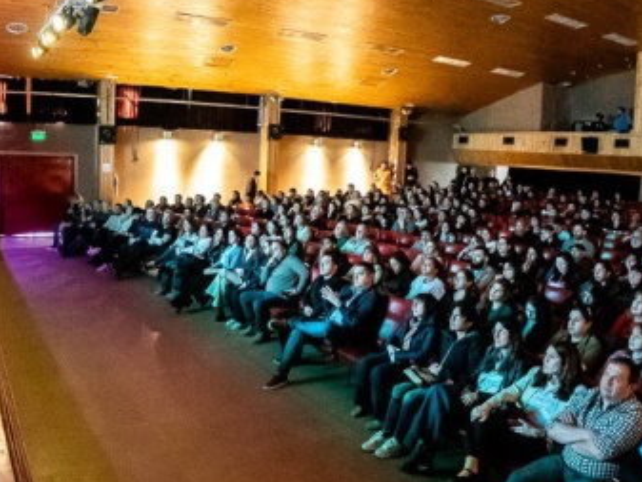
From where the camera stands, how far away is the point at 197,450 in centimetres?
519

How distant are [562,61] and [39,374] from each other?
1484 centimetres

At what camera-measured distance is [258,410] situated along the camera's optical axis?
6034mm

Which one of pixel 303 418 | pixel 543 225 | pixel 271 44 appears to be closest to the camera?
pixel 303 418

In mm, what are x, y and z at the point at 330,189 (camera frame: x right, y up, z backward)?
(297, 1507, -22825)

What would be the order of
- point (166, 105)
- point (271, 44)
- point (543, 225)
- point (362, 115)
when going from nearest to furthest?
1. point (543, 225)
2. point (271, 44)
3. point (166, 105)
4. point (362, 115)

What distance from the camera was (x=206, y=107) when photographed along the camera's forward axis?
19882 millimetres

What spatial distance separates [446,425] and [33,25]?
11.3 meters

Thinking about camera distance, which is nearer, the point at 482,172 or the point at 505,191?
the point at 505,191

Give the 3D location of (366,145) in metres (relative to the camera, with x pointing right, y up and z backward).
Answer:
(1.39, 2.85, -23.26)

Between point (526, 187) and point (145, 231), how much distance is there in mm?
12166

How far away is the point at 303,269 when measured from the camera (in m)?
8.32

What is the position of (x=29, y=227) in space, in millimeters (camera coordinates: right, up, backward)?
(-6671, 297, -17948)

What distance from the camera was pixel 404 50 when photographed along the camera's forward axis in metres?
16.4

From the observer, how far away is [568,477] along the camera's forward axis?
3844mm

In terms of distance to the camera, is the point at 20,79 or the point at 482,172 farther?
the point at 482,172

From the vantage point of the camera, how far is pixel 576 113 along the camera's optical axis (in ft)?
72.3

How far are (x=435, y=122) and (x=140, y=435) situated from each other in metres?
19.9

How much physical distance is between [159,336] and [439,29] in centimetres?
896

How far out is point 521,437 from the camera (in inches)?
176

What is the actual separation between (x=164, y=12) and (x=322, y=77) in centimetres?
623

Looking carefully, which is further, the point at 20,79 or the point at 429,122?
the point at 429,122

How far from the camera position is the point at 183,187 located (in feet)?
64.9
